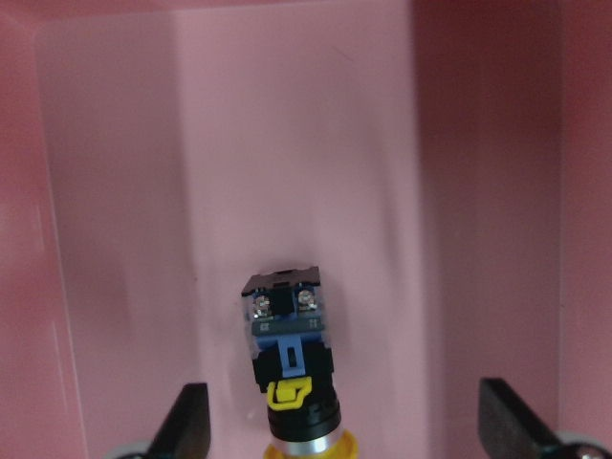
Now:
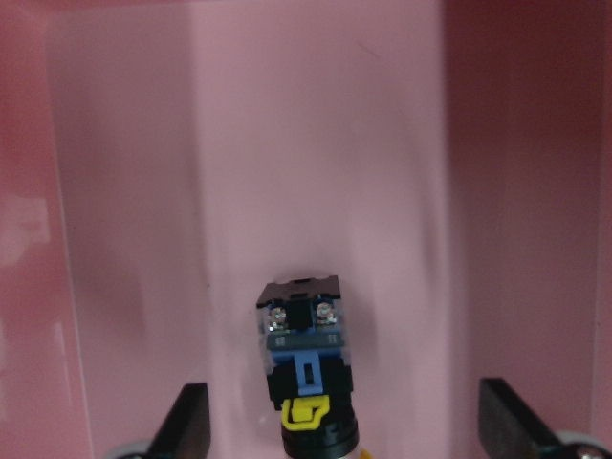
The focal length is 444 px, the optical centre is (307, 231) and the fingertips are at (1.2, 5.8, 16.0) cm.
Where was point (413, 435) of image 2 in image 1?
[392, 416]
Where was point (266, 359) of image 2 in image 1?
[251, 344]
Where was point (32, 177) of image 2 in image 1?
[24, 180]
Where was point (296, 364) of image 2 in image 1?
[280, 349]
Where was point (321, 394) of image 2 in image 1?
[304, 376]
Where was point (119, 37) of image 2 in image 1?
[106, 44]
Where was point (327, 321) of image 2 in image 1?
[308, 307]
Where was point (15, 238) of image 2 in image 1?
[8, 242]
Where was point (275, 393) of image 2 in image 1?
[260, 376]
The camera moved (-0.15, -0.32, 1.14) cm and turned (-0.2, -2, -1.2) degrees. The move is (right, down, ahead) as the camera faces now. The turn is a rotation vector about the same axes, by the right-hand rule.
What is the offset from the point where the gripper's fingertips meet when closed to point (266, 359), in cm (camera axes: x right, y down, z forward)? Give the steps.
In image 1: (251, 344)
Lens distortion: small
Without the rotation = (251, 344) rotated by (0.2, 2, 1.2) degrees = (264, 341)
Shift in y = 341 - 359 = -18 px
Pixels from centre = 341 - 231 = 110 px
Depth = (focal length · move down - pixels from centre · move ahead) / shift = (444 · (-0.32) - 110 · 1.14) / (-18) = (-142.08 - 125.4) / (-18) = -267.48 / (-18) = 14.9 cm
Right of the camera = (x - centre x) · depth / focal length = (266 - 307) · 14.9 / 444 = -1.4 cm
Down from the camera = (y - centre y) · depth / focal length = (359 - 231) · 14.9 / 444 = 4.3 cm
From the fingertips = (right, down, depth) - fingertips = (-1.4, 4.3, 14.9) - (1.2, 5.8, 16.0) = (-2.6, -1.5, -1.1) cm
If I closed now, would that point be between the fingertips? maybe
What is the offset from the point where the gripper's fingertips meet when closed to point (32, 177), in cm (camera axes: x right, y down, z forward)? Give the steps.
In image 1: (24, 180)
Lens distortion: small
Without the rotation = (24, 180) rotated by (0.2, 2, 1.2) degrees = (46, 174)
Shift in x = 46 - 32 = 14 px
Pixels from centre = 46 - 307 = -261 px
Depth = (focal length · move right - pixels from centre · move ahead) / shift = (444 · (-0.15) - (-261) · 1.14) / 14 = (-66.6 - (-297.54)) / 14 = 230.94 / 14 = 16.5 cm
Right of the camera = (x - centre x) · depth / focal length = (32 - 307) · 16.5 / 444 = -10.2 cm
Down from the camera = (y - centre y) · depth / focal length = (177 - 231) · 16.5 / 444 = -2.0 cm
From the fingertips = (right, down, depth) - fingertips = (-10.2, -2.0, 16.5) - (1.2, 5.8, 16.0) = (-11.4, -7.8, 0.5) cm
If I closed now, would that point be between the fingertips? no
